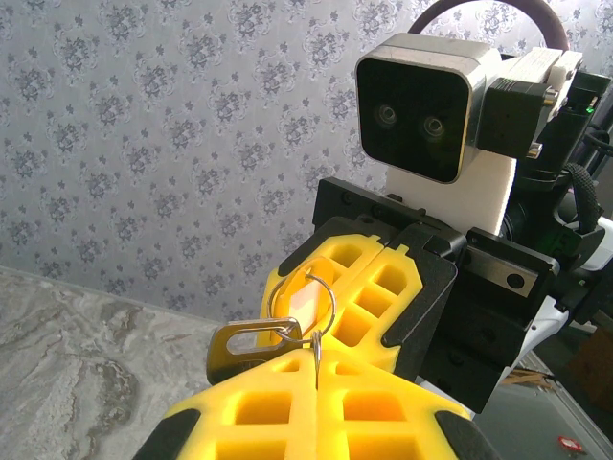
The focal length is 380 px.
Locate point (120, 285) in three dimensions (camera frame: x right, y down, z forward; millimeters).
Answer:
(-363, 103, 709)

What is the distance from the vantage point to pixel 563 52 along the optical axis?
0.429ft

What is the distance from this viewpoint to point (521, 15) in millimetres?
566

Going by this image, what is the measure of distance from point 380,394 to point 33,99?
0.713 metres

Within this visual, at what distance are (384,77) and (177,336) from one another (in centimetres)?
58.5

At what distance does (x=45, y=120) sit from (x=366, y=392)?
70.5cm

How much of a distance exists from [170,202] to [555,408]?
0.886 meters

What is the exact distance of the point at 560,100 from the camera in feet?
0.428

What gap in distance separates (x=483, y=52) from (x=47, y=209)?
2.418 feet

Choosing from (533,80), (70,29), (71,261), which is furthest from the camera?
(71,261)

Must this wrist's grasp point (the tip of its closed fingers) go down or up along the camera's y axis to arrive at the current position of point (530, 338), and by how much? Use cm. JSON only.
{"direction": "down", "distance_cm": 8.9}

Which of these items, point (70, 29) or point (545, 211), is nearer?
point (545, 211)

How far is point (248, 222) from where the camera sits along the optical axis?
675 mm

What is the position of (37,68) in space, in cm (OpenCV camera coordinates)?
(-41.3, -24.4, 56.1)

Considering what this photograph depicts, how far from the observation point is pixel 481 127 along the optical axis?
124 millimetres

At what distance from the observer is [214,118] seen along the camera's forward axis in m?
0.602

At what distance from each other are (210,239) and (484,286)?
591mm

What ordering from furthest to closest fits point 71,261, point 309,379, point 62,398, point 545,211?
point 71,261, point 62,398, point 545,211, point 309,379

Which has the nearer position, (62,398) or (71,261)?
(62,398)

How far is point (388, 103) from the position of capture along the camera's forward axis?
13.0 cm

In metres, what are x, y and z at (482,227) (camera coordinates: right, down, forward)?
(0.070, -0.001, 0.153)

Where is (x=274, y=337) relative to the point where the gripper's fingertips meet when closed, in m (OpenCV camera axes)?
(-0.011, -0.006, 0.011)

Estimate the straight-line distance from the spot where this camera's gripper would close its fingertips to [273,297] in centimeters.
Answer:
3.5

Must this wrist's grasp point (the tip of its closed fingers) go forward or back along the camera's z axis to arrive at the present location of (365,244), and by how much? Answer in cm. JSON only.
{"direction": "forward", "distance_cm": 4.4}

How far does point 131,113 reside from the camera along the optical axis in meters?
0.593

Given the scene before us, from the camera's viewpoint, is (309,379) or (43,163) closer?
(309,379)

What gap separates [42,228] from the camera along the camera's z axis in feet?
2.161
